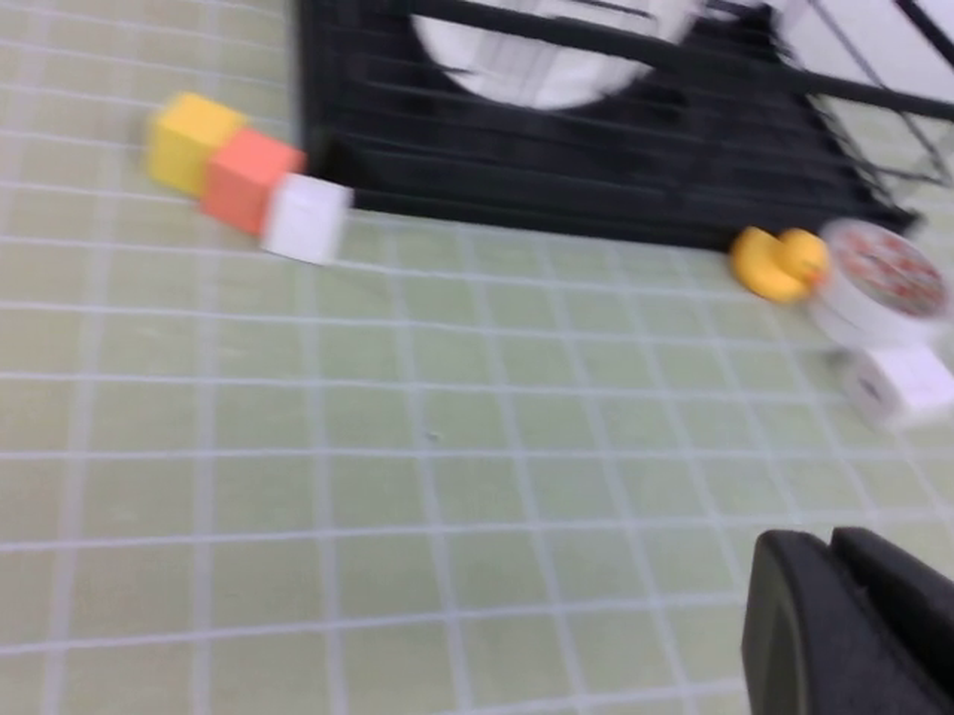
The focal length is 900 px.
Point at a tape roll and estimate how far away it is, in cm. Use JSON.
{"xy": [889, 309], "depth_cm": 53.7}
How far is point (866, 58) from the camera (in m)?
0.812
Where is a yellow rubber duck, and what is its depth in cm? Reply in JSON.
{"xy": [780, 268], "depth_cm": 55.8}
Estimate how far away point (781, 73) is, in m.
0.498
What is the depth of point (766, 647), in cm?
10.6
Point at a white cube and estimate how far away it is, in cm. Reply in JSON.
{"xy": [306, 219], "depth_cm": 46.1}
